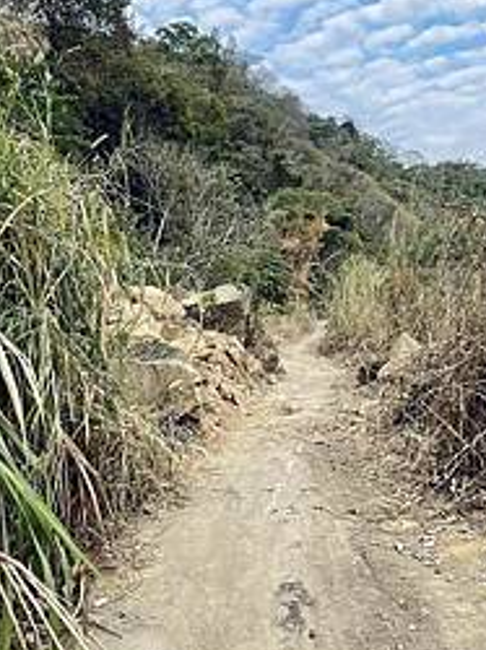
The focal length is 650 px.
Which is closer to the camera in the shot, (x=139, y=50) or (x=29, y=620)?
(x=29, y=620)

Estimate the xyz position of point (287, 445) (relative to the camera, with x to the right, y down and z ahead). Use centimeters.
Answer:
(24, 61, 349)

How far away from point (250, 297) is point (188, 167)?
13.4 ft

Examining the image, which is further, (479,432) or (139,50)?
(139,50)

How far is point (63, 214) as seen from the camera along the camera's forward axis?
80.6 inches

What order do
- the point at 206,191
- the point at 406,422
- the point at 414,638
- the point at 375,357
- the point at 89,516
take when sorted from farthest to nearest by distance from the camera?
the point at 206,191 → the point at 375,357 → the point at 406,422 → the point at 89,516 → the point at 414,638

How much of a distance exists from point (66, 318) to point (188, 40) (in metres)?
17.5

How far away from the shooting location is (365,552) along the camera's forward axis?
2.21 meters

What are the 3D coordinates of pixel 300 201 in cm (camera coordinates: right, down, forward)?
(138, -300, 1506)

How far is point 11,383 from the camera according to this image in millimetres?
1529

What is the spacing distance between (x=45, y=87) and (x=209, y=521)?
6.10 ft

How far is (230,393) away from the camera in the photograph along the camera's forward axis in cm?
453

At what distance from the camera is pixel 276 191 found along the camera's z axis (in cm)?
1648

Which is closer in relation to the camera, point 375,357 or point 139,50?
point 375,357

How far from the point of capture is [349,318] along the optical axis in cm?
756

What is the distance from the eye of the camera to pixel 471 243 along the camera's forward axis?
2933 millimetres

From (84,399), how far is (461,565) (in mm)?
1272

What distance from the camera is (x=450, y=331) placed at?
9.87 feet

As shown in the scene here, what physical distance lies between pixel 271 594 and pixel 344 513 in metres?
0.66

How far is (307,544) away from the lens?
2261 millimetres

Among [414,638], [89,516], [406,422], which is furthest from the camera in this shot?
[406,422]

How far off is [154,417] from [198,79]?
48.4 feet

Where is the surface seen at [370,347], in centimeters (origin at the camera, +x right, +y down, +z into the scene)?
(128, 18, 644)
